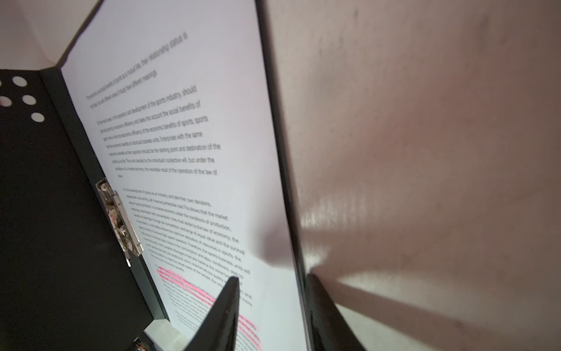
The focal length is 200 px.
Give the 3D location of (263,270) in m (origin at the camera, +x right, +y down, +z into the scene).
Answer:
(-0.005, 0.050, 0.111)

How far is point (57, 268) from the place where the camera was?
0.194 meters

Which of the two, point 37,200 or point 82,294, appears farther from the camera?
point 82,294

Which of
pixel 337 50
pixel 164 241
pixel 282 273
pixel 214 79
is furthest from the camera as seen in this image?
pixel 164 241

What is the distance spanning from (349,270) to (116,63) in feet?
0.524

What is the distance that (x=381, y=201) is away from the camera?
65 mm

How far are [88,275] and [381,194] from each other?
0.973 feet

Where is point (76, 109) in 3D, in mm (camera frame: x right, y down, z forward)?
(-179, -56, 182)

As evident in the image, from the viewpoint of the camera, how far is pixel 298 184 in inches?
3.12

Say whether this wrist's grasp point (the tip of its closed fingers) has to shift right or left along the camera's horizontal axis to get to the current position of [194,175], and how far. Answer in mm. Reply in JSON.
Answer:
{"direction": "left", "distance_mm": 42}

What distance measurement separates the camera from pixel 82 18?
4.70 inches

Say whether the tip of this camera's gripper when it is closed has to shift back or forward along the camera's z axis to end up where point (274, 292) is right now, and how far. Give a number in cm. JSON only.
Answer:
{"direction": "forward", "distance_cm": 2.0}

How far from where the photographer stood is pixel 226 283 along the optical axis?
3.40 inches

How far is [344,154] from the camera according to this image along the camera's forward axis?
0.066m

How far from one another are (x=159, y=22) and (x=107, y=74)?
2.72 inches

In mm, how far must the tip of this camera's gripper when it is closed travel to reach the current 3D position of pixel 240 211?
37

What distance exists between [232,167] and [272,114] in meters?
0.032

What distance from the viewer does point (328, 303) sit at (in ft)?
0.239

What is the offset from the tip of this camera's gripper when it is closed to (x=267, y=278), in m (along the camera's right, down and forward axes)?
(-0.001, 0.005, 0.017)

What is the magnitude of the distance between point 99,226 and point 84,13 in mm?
197

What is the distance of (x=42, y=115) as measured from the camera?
18.0cm

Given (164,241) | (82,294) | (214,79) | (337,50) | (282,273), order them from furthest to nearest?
(82,294)
(164,241)
(282,273)
(214,79)
(337,50)

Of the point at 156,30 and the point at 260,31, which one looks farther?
the point at 156,30

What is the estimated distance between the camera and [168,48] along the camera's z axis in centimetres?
8.7

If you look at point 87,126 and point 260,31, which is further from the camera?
point 87,126

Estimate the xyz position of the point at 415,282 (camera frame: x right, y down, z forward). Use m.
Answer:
(0.050, 0.035, 0.068)

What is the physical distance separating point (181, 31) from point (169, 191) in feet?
0.295
